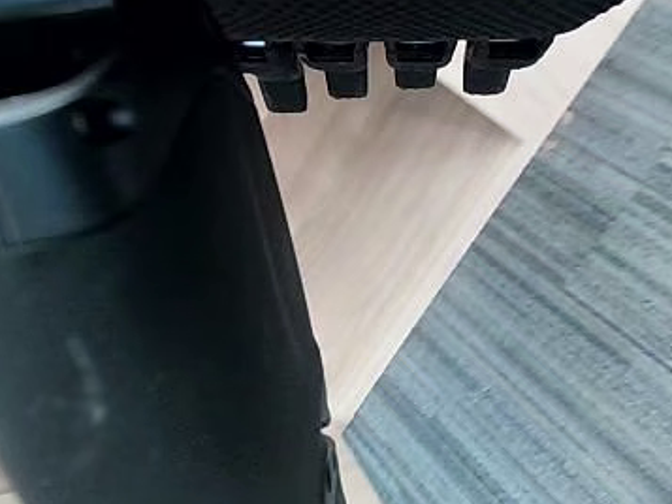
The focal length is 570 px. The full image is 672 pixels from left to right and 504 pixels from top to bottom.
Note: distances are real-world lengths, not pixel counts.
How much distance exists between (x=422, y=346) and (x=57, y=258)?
0.69 m

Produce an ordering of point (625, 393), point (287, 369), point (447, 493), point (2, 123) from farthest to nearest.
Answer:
point (447, 493) > point (625, 393) > point (287, 369) > point (2, 123)

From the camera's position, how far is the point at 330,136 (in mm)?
748

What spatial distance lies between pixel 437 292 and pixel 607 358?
21.3 cm

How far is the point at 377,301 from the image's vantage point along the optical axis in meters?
0.69

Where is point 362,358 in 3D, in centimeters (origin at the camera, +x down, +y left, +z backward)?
(13.2, -3.3, -71.8)

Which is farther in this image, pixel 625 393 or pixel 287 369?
pixel 625 393

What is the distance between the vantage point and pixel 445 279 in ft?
2.29

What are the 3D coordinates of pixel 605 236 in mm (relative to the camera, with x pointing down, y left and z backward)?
(-17, -291, -590)

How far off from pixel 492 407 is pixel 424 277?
0.17m

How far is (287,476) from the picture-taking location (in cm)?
7.1

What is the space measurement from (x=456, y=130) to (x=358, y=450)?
1.417 feet

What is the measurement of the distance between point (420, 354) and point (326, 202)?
9.06 inches

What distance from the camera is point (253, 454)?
2.59 inches

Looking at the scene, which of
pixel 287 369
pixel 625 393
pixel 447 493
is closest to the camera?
pixel 287 369

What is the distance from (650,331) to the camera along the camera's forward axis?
0.56m

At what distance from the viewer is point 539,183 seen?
0.64 m

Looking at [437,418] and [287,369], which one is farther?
[437,418]

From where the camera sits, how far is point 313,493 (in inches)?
3.00

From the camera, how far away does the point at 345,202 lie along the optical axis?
726 mm

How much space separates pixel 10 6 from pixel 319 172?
713mm

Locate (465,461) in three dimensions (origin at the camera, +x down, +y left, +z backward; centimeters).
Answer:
(24.5, -15.2, -66.7)
